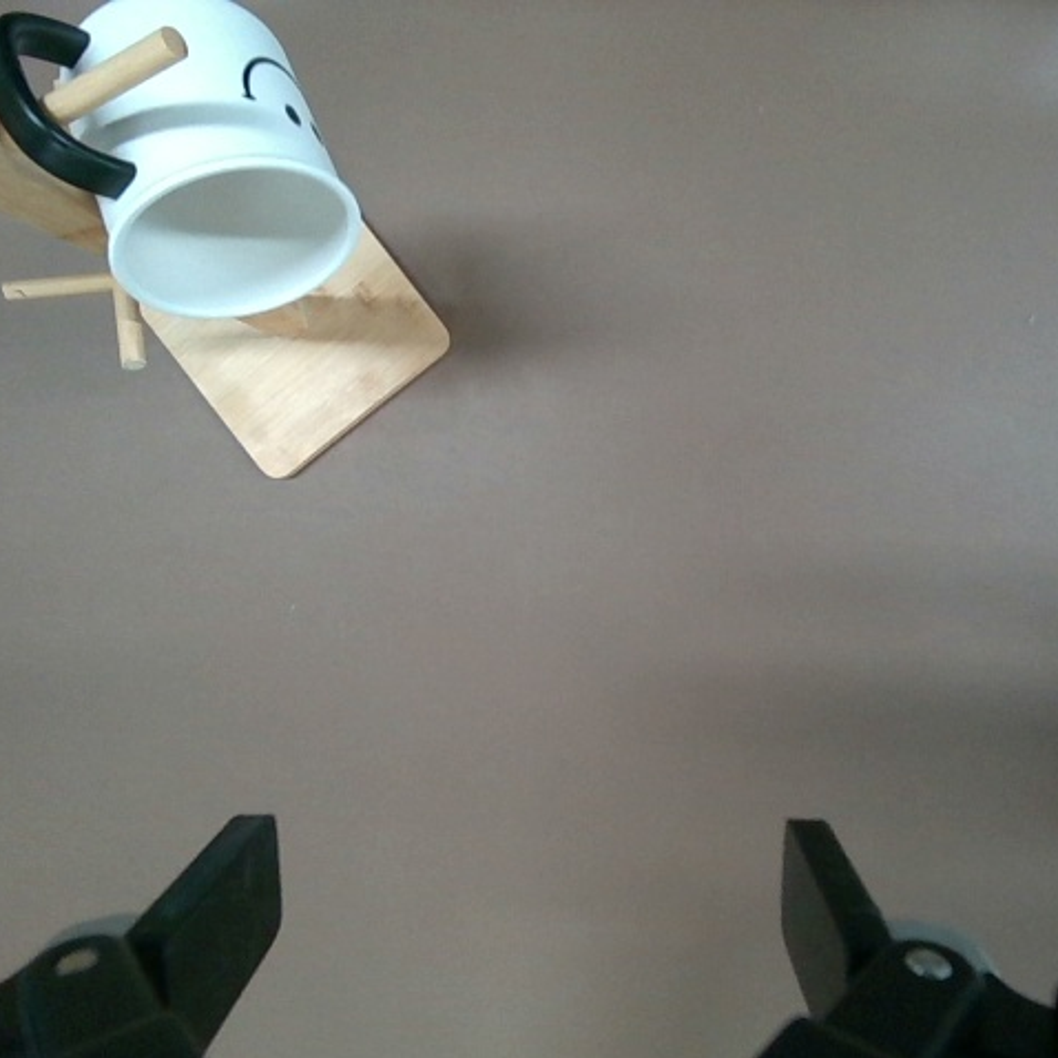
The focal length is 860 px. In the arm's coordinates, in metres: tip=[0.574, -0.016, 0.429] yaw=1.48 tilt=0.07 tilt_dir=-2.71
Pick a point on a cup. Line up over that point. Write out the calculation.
Cup: at (202, 249)
Where the gripper would land: (593, 613)
Offset right in the image: about -0.142 m
Offset up in the image: about 0.174 m
Image right, in the arm's axes = (cos(yaw), sin(yaw)) = (cos(1.48), sin(1.48)) = (0.091, 0.996)
Image up, in the arm's axes = (-sin(yaw), cos(yaw)) = (-0.996, 0.091)
Move = offset right * image right + offset up * image up = -0.142 * (0.091, 0.996) + 0.174 * (-0.996, 0.091) = (-0.186, -0.126) m
Target = tip + move = (0.574, -0.016) + (-0.186, -0.126) = (0.388, -0.142) m
Length of the move = sqrt((-0.186)^2 + (-0.126)^2) = 0.225 m
Lined up already (within 0.02 m)? 0.225 >= 0.02, so no
